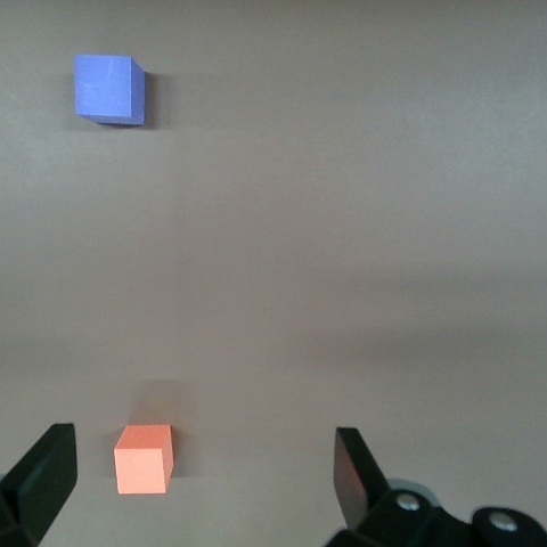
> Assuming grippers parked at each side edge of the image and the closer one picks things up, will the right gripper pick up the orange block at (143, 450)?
no
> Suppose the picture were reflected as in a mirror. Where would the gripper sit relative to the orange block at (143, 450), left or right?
left
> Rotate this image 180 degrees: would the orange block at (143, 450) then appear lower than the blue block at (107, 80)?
no
